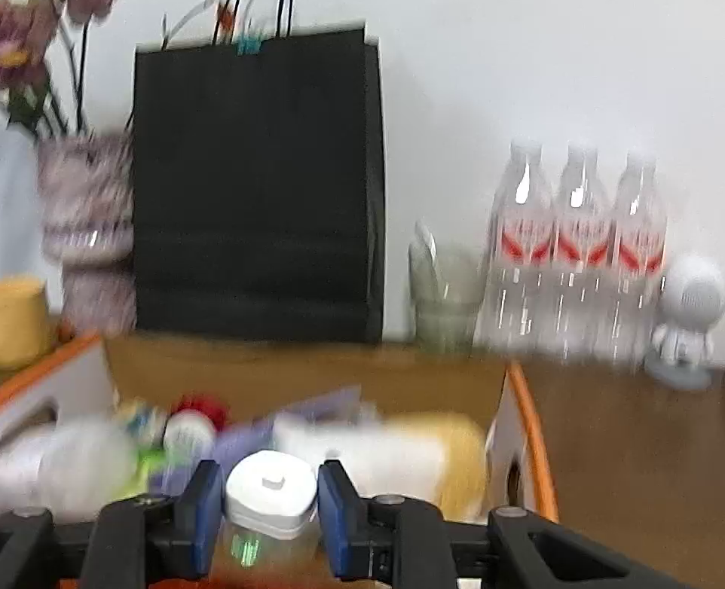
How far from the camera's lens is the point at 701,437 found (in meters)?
0.429

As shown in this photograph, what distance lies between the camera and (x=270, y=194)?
1.722 feet

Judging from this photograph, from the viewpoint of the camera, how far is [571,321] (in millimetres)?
580

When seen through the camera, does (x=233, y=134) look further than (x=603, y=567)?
Yes

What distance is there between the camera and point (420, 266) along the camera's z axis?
23.76 inches

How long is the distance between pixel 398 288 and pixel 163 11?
444 mm

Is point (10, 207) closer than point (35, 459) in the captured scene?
No

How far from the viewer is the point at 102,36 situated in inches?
24.42

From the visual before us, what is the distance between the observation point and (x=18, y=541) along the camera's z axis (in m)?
0.066

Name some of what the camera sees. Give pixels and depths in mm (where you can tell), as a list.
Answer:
- glass (446, 289)
- white lid (270, 489)
- white bottle (58, 466): 266 mm

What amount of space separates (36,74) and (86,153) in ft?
0.351

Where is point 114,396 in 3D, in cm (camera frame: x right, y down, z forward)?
(-21.1, 8.6, 44.0)

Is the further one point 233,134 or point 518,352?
point 518,352

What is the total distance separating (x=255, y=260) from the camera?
1.781ft

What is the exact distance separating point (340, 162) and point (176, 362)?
0.748 ft

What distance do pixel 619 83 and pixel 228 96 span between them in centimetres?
41.4

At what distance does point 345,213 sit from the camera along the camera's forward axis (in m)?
0.510

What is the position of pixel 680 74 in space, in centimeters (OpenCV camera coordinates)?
(36.1, -24.6, 51.9)
